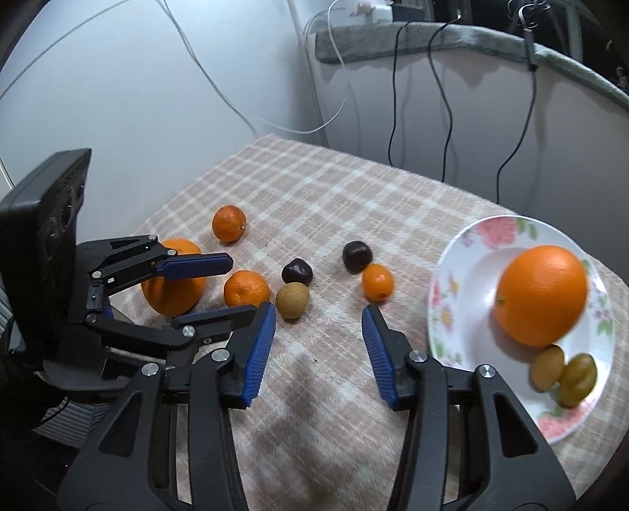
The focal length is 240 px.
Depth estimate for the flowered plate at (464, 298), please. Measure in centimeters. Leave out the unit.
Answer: 14.1
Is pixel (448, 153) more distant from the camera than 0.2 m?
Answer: yes
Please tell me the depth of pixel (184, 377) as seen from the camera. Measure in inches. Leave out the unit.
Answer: 2.4
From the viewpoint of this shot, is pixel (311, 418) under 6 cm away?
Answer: no
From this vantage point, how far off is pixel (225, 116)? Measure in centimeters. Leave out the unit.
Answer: 37.8
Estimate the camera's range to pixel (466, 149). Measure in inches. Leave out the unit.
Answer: 13.5
